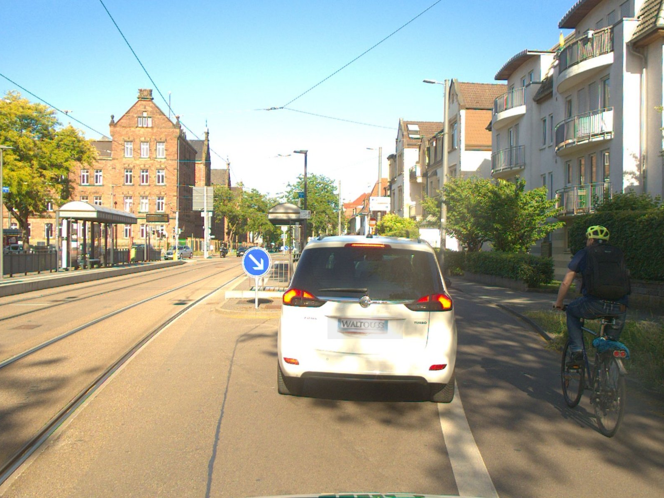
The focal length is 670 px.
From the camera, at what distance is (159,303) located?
17775 millimetres

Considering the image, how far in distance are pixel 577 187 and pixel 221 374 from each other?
80.1 ft

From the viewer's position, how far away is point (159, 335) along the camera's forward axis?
37.3 feet

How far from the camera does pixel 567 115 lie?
30229 mm

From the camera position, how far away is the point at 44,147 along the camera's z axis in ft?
185

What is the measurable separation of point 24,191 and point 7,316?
133 feet

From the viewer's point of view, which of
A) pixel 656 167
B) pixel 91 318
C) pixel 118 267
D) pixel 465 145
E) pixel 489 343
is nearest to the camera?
pixel 489 343

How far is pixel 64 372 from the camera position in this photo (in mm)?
8309

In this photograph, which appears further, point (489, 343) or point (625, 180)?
point (625, 180)

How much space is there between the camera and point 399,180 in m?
69.8

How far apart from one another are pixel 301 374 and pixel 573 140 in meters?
25.8

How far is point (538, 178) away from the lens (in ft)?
113

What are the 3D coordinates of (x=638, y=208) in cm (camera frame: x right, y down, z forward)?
(790, -100, 1723)

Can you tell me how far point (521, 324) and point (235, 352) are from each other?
276 inches

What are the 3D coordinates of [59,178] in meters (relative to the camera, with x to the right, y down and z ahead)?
(-23.88, -5.86, 58.76)

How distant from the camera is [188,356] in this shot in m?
9.33

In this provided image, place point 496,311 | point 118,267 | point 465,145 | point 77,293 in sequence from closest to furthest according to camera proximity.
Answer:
point 496,311
point 77,293
point 118,267
point 465,145

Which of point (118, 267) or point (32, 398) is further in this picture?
point (118, 267)

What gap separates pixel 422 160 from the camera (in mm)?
66268

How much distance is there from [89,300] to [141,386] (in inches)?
488

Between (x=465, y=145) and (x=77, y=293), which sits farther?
(x=465, y=145)

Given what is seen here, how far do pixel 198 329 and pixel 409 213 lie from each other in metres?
55.9

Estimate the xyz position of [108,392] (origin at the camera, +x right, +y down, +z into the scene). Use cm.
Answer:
(-234, 143, 703)
